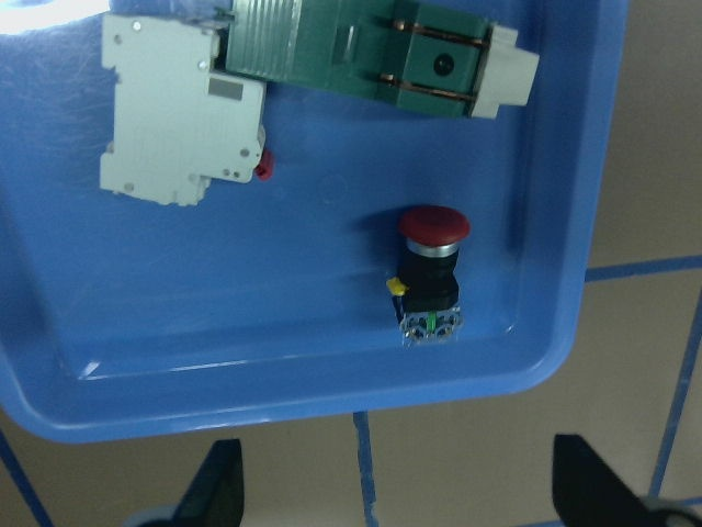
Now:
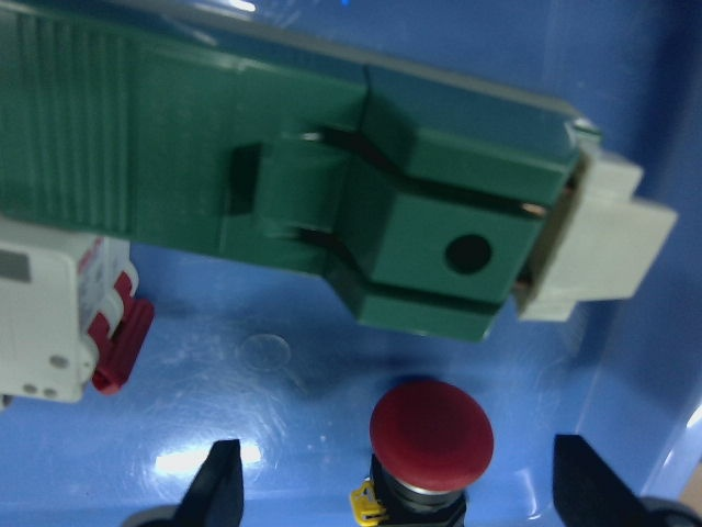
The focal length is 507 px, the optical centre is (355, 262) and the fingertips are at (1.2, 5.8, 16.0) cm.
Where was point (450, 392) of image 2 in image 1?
[440, 208]
